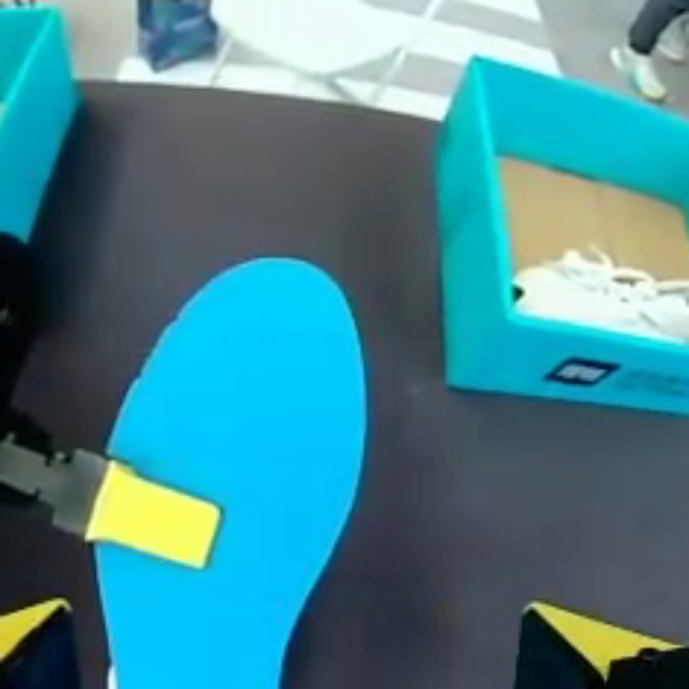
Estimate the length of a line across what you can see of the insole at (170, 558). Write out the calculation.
True span ≈ 7.5 cm
Edge pixels: (95, 540), (309, 592)
Apparent span = sqrt((309 - 95)^2 + (592 - 540)^2) = 220 px
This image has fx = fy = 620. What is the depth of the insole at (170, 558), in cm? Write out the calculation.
Depth = focal length * true span / apparent span = 620 * 7.5 / 220 = 21.1 cm
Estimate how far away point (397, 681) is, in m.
0.464
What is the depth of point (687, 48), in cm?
216.0
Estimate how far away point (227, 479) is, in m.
0.208
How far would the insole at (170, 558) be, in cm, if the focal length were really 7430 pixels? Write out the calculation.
Depth = focal length * true span / apparent span = 7430 * 7.5 / 220 = 253.3 cm
